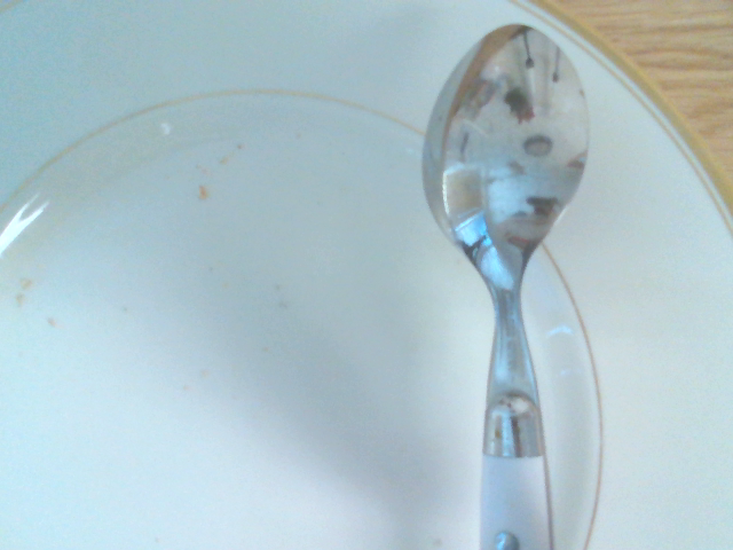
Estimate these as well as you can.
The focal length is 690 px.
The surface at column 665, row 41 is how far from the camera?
7.3 inches or so.
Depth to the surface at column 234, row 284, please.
It's 7.1 inches away.
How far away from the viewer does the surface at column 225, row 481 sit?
It's 6.9 inches away.
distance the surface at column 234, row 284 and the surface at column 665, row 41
approx 5.1 inches
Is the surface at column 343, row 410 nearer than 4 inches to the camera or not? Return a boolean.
false
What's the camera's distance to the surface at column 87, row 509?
I'd say 6.9 inches.
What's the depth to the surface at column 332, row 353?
Close to 7.0 inches.
